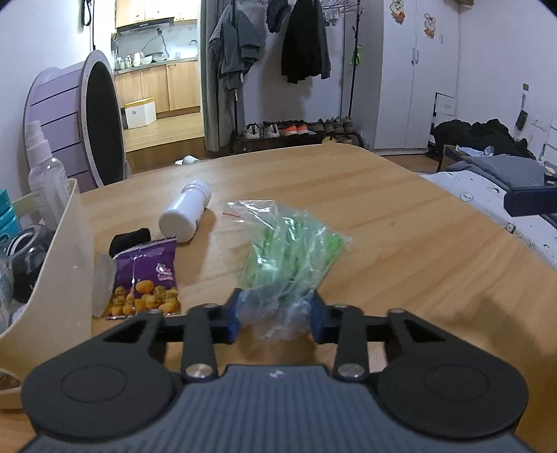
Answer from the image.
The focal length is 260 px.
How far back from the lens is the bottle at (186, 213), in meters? 0.211 m
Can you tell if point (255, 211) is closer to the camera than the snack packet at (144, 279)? Nope
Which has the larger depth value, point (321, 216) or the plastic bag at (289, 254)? Point (321, 216)
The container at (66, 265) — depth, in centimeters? 11.9 cm
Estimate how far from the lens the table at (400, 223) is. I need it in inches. 10.0 in
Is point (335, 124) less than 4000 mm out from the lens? Yep
